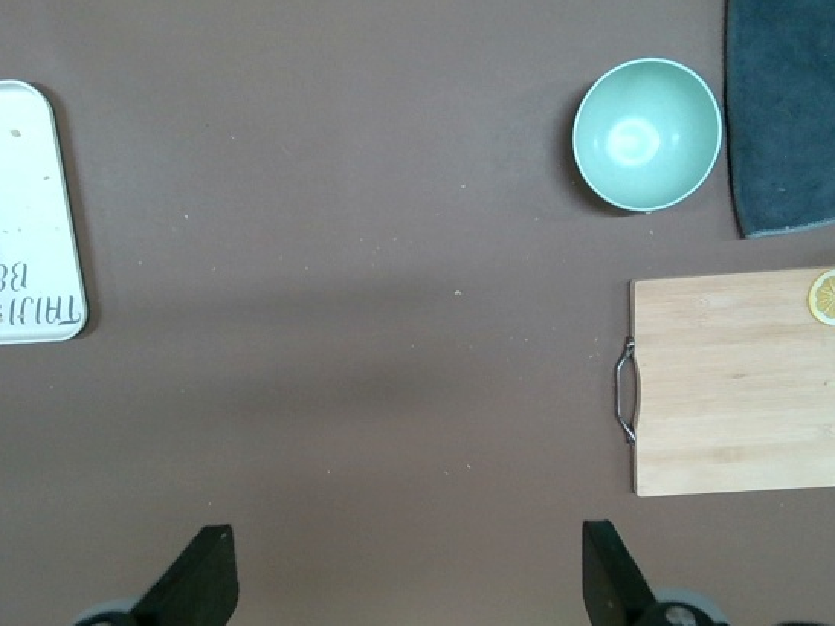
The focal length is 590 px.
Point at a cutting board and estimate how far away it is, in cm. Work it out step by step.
Position in the image: (753, 390)
Edge pixels: (776, 272), (788, 487)
Size in the image = √((788 − 776)² + (487 − 272)²) = 215 px
Physical size ≈ 23.4 cm
Distance = focal length × physical size / size in the image = 590 × 23.4 / 215 = 64.2 cm
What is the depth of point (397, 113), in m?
0.58
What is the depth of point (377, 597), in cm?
68.6
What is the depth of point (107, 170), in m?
0.61
